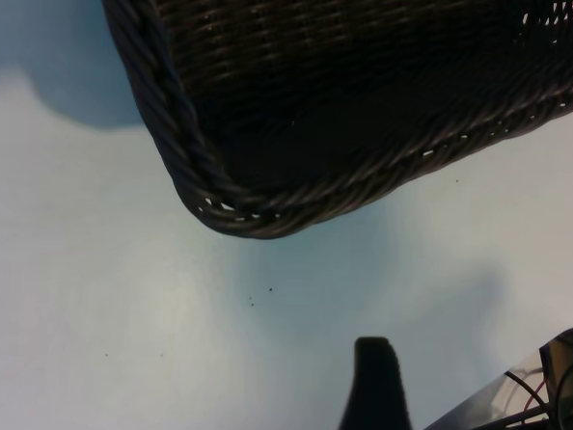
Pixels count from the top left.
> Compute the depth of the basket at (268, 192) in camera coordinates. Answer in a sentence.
It's 0.158 m away.
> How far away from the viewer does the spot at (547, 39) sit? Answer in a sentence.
Its depth is about 0.249 m.
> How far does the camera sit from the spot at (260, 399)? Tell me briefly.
Roughly 0.249 m from the viewpoint.
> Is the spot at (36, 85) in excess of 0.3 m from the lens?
No
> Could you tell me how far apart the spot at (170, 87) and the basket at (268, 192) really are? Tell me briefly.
Around 0.043 m, point to point.
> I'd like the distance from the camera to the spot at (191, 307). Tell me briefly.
Roughly 0.228 m.
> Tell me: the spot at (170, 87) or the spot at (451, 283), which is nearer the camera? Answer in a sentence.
The spot at (170, 87) is in front.
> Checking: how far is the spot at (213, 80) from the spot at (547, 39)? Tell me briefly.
Looks like 0.169 m.
